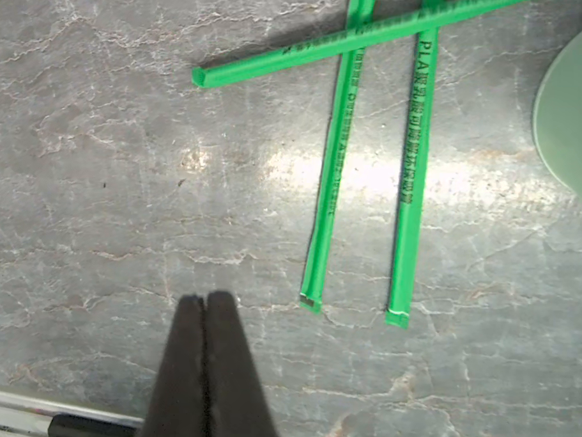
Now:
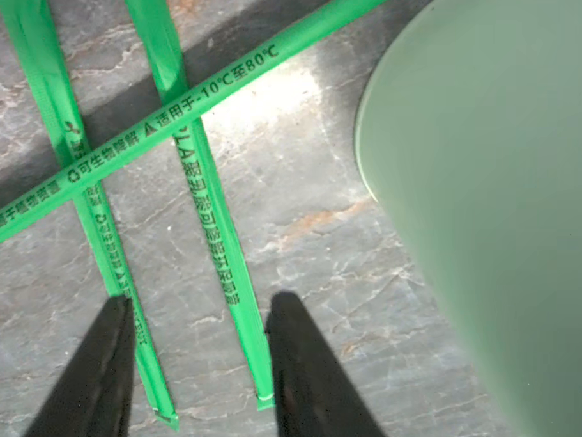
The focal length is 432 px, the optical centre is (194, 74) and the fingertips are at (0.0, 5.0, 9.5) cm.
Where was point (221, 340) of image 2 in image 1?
[379, 243]
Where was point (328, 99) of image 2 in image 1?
[525, 60]
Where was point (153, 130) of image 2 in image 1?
[414, 19]
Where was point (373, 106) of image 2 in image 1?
[558, 69]
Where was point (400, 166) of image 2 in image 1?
[577, 119]
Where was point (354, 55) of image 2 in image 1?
[552, 33]
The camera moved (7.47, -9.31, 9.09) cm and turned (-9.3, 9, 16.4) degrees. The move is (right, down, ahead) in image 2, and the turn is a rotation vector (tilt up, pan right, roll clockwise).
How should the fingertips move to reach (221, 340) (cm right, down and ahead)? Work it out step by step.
Match in image 1: (379, 243)
Lens distortion: small
Without the rotation = (379, 243) rotated by (9.3, -9, -16.4) degrees = (325, 117)
Disparity in y = 117 - 340 = -223 px
Pixels from centre = 117 - 74 = 43 px
Depth = (focal length * move down - pixels from centre * move ahead) / disparity = (432 * (-9.31) - 43 * 9.09) / (-223) = (-4021.92 - 390.87) / (-223) = -4412.79 / (-223) = 19.8 cm
Right of the camera: about 1.2 cm
Down from the camera: about 11.4 cm
From the fingertips = (right, down, depth) - fingertips = (1.2, 11.4, 19.8) - (0.0, 5.0, 9.5) = (1.2, 6.4, 10.3) cm
Between the fingers? no
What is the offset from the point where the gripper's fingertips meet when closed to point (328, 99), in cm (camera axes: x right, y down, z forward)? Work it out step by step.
Match in image 1: (525, 60)
Lens distortion: small
Without the rotation = (525, 60) rotated by (9.3, -9, -16.4) degrees = (412, -84)
Disparity in y = -84 - 99 = -183 px
Pixels from centre = -84 - 74 = -158 px
Depth = (focal length * move down - pixels from centre * move ahead) / disparity = (432 * (-9.31) - (-158) * 9.09) / (-183) = (-4021.92 - (-1436.22)) / (-183) = -2585.7 / (-183) = 14.1 cm
Right of the camera = (x - centre x) * depth / focal length = (328 - 194) * 14.1 / 432 = 4.4 cm
Down from the camera = (y - centre y) * depth / focal length = (99 - 74) * 14.1 / 432 = 0.8 cm
From the fingertips = (right, down, depth) - fingertips = (4.4, 0.8, 14.1) - (0.0, 5.0, 9.5) = (4.4, -4.2, 4.6) cm
Between the fingers? no
